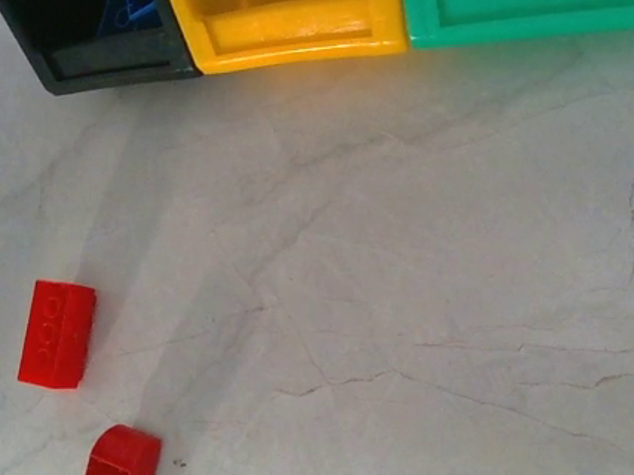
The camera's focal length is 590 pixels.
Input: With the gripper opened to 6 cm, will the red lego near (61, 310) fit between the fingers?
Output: yes
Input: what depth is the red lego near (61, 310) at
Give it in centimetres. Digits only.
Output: 35.2
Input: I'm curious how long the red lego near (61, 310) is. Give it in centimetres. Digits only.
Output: 6.2
